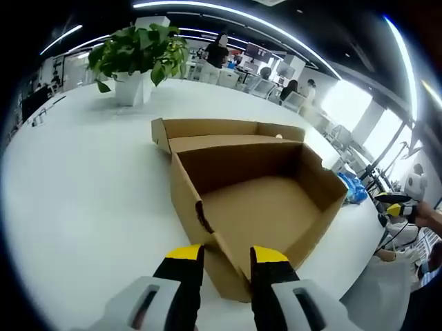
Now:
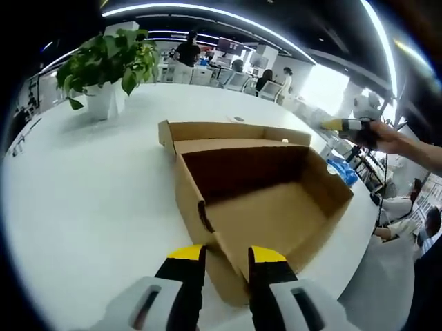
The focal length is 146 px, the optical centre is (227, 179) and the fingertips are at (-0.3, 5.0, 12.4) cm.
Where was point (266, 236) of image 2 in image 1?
[265, 230]
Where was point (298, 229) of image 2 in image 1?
[293, 225]
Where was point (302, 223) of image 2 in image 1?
[298, 219]
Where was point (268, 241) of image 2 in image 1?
[265, 236]
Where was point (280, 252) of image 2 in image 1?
[281, 251]
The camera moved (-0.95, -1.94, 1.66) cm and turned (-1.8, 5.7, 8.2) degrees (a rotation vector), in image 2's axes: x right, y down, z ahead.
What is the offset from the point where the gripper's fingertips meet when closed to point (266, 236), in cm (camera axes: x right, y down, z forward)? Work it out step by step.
Same point in image 1: (265, 230)
Lens distortion: too large to triangulate
Depth by eye ≈ 19.0 cm
Right of the camera ≈ 5.6 cm
Down from the camera ≈ 8.2 cm
From the fingertips = (right, down, depth) − fingertips = (5.6, 8.2, 19.0) − (-0.3, 5.0, 12.4) = (5.9, 3.2, 6.6) cm
Would closing now pinch that exact spot? no
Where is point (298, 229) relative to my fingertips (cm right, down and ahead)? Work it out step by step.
Same point in image 1: (293, 225)
Lens distortion: too large to triangulate
Depth by eye ≈ 21.0 cm
Right of the camera ≈ 11.8 cm
Down from the camera ≈ 8.4 cm
From the fingertips = (right, down, depth) − fingertips = (11.8, 8.4, 21.0) − (-0.3, 5.0, 12.4) = (12.1, 3.4, 8.6) cm
Would closing now pinch that exact spot? no
